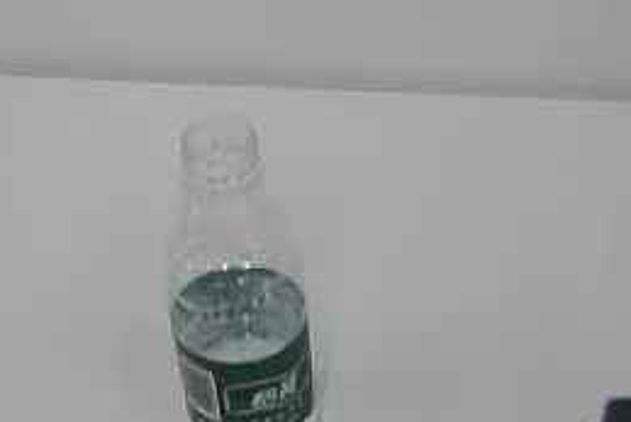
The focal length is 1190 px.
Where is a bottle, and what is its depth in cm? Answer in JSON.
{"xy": [235, 259], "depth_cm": 47.5}
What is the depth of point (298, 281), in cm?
50.1
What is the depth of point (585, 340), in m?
0.597
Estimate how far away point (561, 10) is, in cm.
74.5
